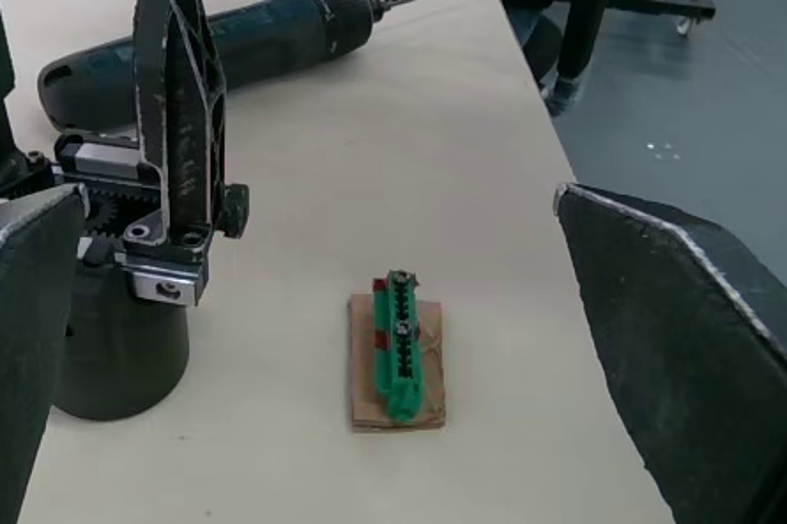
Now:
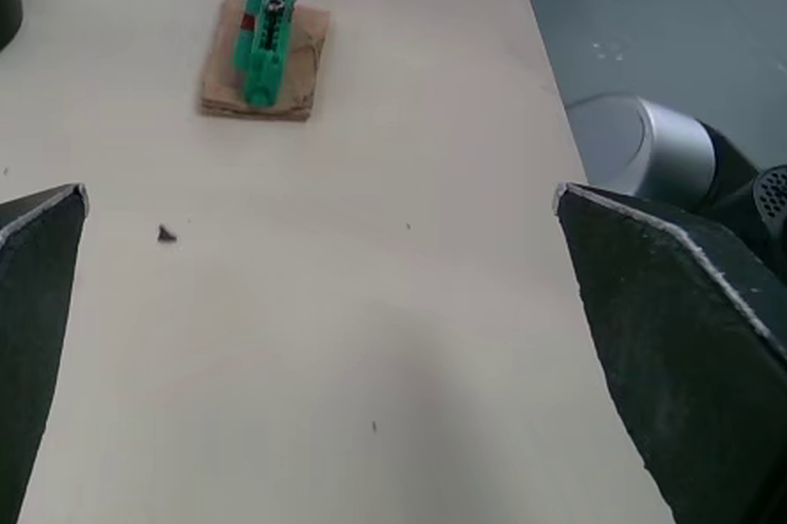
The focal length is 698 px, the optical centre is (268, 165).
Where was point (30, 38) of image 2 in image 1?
[196, 361]
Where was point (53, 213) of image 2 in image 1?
on the gripper
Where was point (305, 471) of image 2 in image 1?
out of view
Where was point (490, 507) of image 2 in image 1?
out of view
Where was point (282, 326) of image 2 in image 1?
out of view
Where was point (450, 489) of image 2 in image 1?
out of view
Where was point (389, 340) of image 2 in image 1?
out of view
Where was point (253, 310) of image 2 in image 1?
out of view
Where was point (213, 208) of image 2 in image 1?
out of view
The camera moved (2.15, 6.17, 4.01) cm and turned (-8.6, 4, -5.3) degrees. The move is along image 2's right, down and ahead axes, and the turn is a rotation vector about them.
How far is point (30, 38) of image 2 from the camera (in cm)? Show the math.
Match in image 1: (196, 361)
Lens distortion: small
Without the rotation = (196, 361) rotated by (8.6, -4, 5.3) degrees = (136, 244)
Parallax in y = 244 - 38 = 206 px
Pixels from centre = 244 - 165 = 79 px
Depth = (focal length * move down - pixels from centre * move ahead) / parallax = (698 * 6.17 - 79 * 4.01) / 206 = (4306.66 - 316.79) / 206 = 3989.87 / 206 = 19.4 cm
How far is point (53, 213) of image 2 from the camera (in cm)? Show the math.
Match in image 1: it moves with the camera, so can't triangulate
Depth by eye: about 8.7 cm
